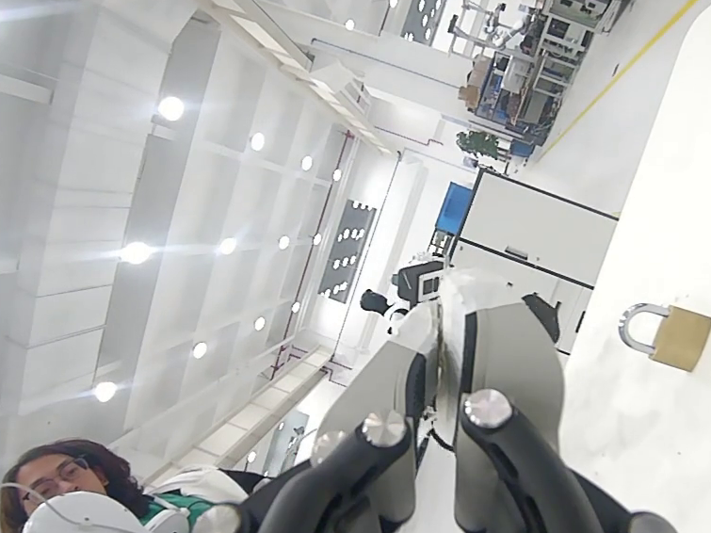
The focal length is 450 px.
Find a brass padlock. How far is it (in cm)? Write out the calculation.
Position in the image: (682, 334)
Edges: (653, 360), (671, 307)
Apparent size = sqrt((671 - 653)^2 + (360 - 307)^2) = 56 px
Actual size: about 4.3 cm
Depth = focal length * actual size / apparent size = 450 * 4.3 / 56 = 34.6 cm
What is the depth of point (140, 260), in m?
4.008
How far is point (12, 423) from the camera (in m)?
3.325
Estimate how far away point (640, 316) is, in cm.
45.9
